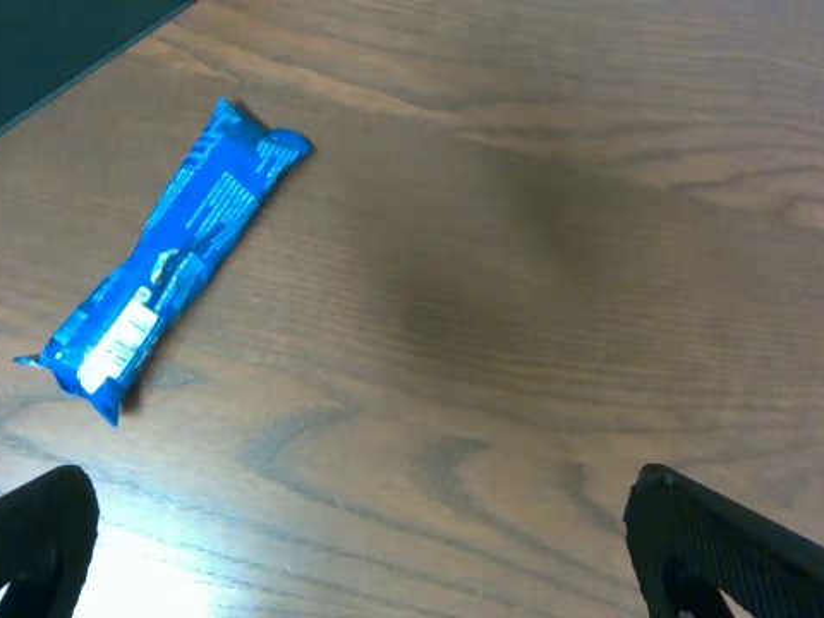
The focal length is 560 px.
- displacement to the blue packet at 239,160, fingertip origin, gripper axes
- Left by 2.4 inches, up by 0.8 inches, forward by 8.6 inches
